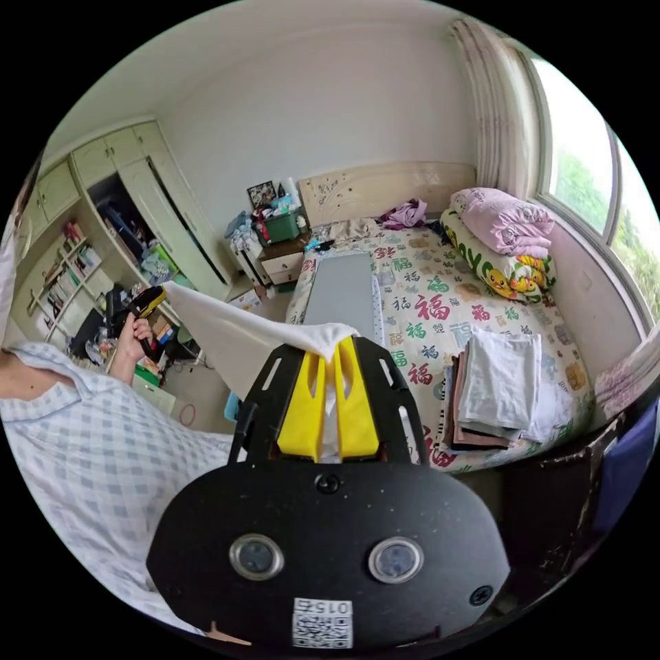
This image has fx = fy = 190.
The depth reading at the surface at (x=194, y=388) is 2.0 m.
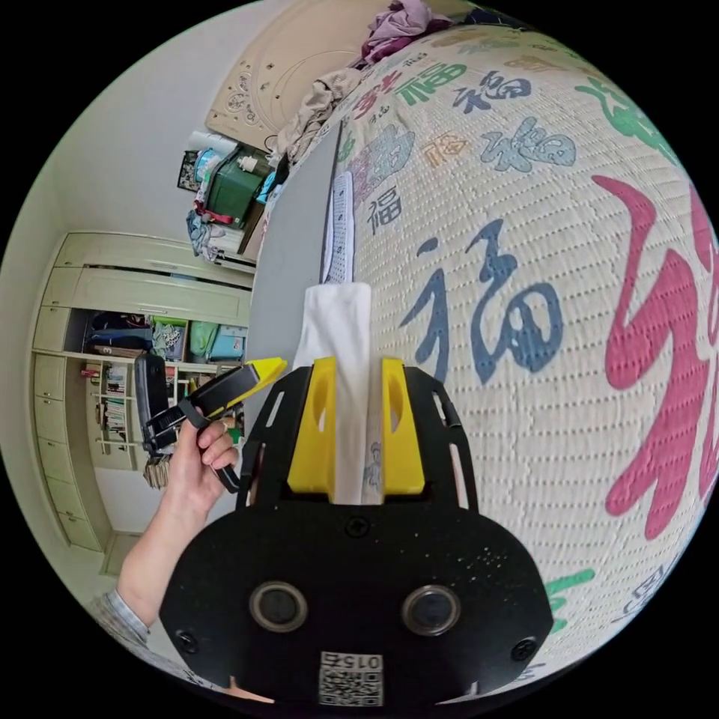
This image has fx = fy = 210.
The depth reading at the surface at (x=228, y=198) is 1.1 m.
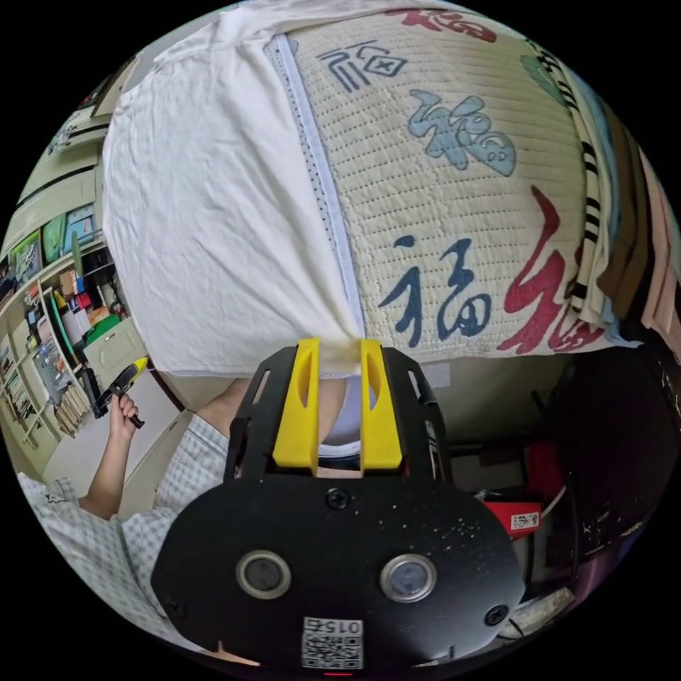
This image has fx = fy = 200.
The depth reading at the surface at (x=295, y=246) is 0.2 m.
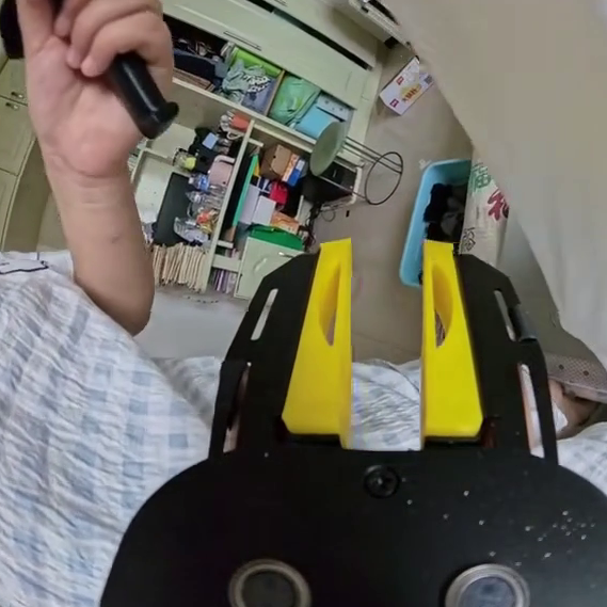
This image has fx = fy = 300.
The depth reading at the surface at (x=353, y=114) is 2.4 m.
